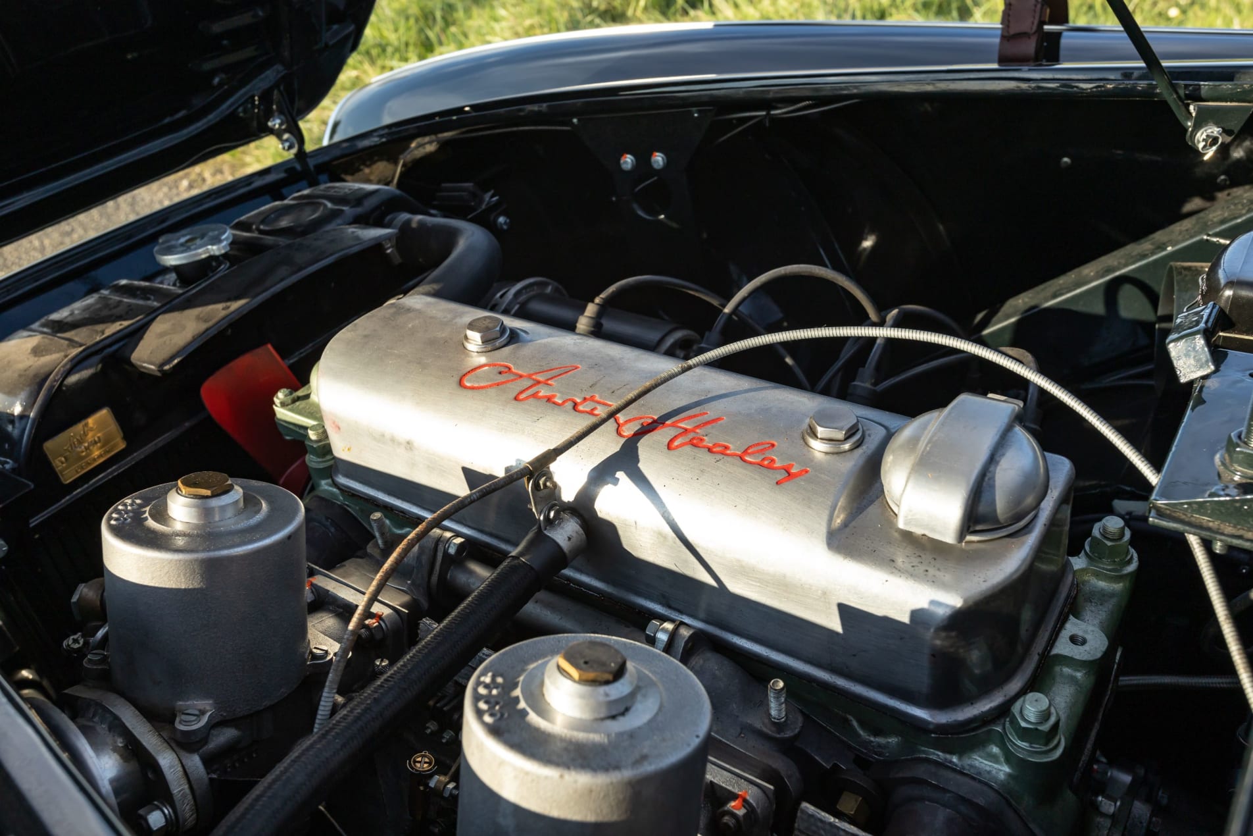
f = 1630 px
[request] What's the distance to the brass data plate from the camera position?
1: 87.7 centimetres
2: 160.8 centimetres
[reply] 1
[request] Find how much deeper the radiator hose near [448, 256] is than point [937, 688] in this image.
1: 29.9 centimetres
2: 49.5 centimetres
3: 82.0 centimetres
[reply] 1
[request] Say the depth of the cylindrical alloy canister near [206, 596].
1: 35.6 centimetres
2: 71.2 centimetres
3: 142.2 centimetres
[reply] 2
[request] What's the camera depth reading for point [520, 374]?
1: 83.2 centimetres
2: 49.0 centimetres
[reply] 1
